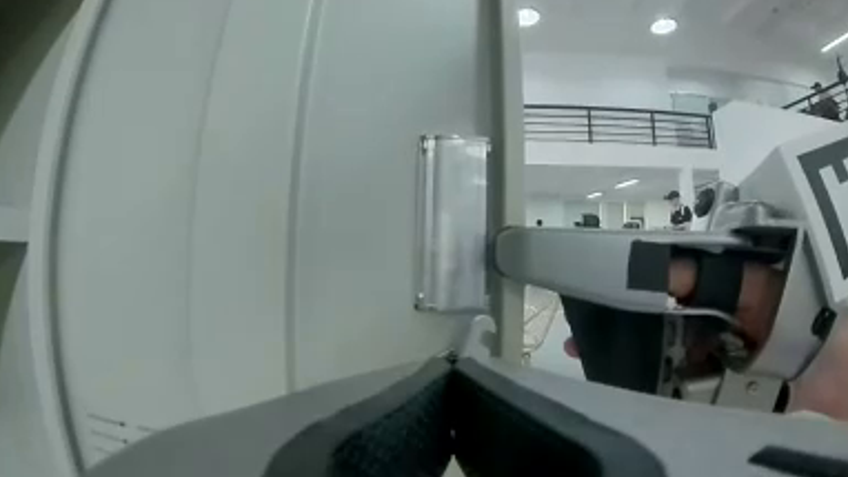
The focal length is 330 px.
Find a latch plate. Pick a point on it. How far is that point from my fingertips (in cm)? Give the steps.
Where the fingertips would meet: pixel (467, 349), depth ~ 11.0 cm
Latch plate: pixel (453, 218), depth ~ 17.8 cm
Ahead = object depth - fingertip depth = 17.8 - 11.0 = 6.8 cm
Right of the fingertips ~ -0.3 cm
Down from the fingertips ~ -4.1 cm
Straight-line distance = sqrt(ahead**2 + right**2 + down**2) = sqrt(6.8**2 + (-0.3)**2 + (-4.1)**2) = 7.9 cm
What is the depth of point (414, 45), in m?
0.19
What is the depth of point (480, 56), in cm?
19.8
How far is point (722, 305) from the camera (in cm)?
11.4
